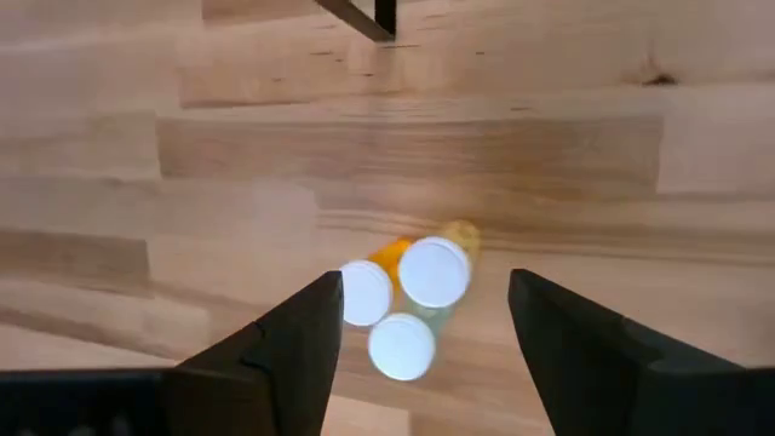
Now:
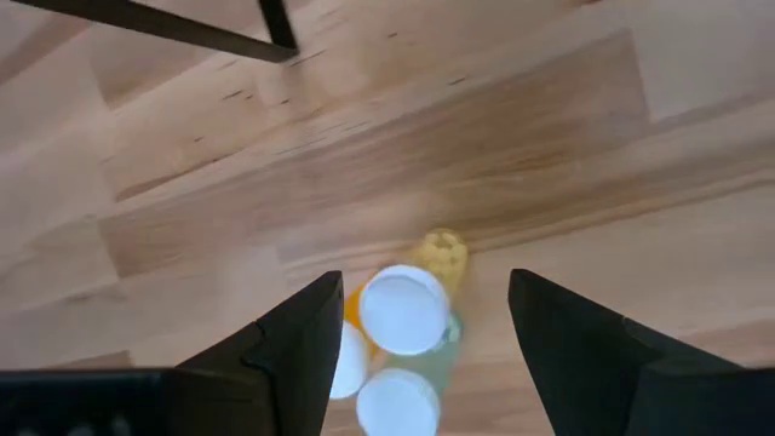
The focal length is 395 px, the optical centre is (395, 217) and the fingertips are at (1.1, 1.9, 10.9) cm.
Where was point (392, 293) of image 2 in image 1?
[431, 256]
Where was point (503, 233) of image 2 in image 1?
[513, 239]
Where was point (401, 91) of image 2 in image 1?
[471, 101]
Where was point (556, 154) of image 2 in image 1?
[574, 191]
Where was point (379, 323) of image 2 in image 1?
[411, 276]
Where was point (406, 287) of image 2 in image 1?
[443, 255]
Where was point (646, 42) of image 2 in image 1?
[673, 131]
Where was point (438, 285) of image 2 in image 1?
[466, 261]
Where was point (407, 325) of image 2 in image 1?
[433, 283]
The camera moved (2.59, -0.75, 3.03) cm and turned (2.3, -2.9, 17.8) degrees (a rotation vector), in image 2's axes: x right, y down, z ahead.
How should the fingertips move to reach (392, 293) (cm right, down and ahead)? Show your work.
Match in image 1: (431, 256)
Lens distortion: small
Without the rotation = (431, 256) rotated by (-2.3, 2.9, -17.8) degrees = (464, 256)
Shift in x = 464 − 392 = 72 px
Pixels from centre = 464 − 395 = 69 px
Depth = (focal length × move right − pixels from centre × move ahead) ÷ shift = (395 × 2.59 − 69 × 3.03) ÷ 72 = (1023.05 − 209.07) ÷ 72 = 813.98 ÷ 72 = 11.3 cm
Right of the camera = (x − centre x) × depth ÷ focal length = (392 − 395) × 11.3 ÷ 395 = -0.1 cm
Down from the camera = (y − centre y) × depth ÷ focal length = (293 − 217) × 11.3 ÷ 395 = 2.2 cm
From the fingertips = (right, down, depth) − fingertips = (-0.1, 2.2, 11.3) − (1.1, 1.9, 10.9) = (-1.2, 0.3, 0.4) cm
Between the fingers? yes
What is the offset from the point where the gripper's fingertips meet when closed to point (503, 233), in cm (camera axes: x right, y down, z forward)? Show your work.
Match in image 1: (513, 239)
Lens distortion: small
Without the rotation = (513, 239) rotated by (-2.3, 2.9, -17.8) degrees = (539, 214)
Shift in x = 539 − 503 = 36 px
Pixels from centre = 539 − 395 = 144 px
Depth = (focal length × move right − pixels from centre × move ahead) ÷ shift = (395 × 2.59 − 144 × 3.03) ÷ 36 = (1023.05 − 436.32) ÷ 36 = 586.73 ÷ 36 = 16.3 cm
Right of the camera = (x − centre x) × depth ÷ focal length = (503 − 395) × 16.3 ÷ 395 = 4.5 cm
Down from the camera = (y − centre y) × depth ÷ focal length = (233 − 217) × 16.3 ÷ 395 = 0.7 cm
From the fingertips = (right, down, depth) − fingertips = (4.5, 0.7, 16.3) − (1.1, 1.9, 10.9) = (3.4, -1.2, 5.4) cm
Between the fingers? no
